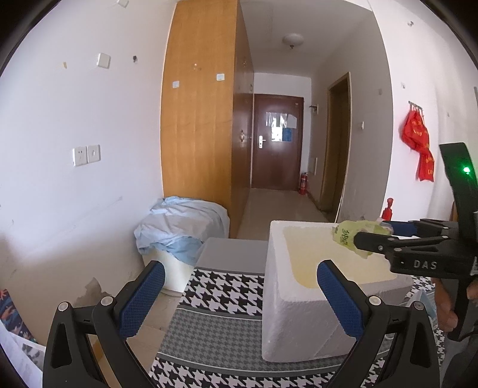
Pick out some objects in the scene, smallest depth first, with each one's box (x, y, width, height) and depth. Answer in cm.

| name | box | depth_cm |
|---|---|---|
| white foam box | [262, 221, 151, 141] | 15.4 |
| white wall socket | [87, 145, 14, 18] | 67.8 |
| white foam box | [143, 247, 51, 47] | 110.9 |
| light blue cloth | [134, 196, 95, 70] | 111.8 |
| wooden wardrobe | [160, 0, 94, 238] | 120.7 |
| brown door | [319, 75, 31, 147] | 234.1 |
| brown door | [252, 94, 52, 96] | 359.8 |
| red fire extinguisher | [299, 173, 9, 22] | 363.7 |

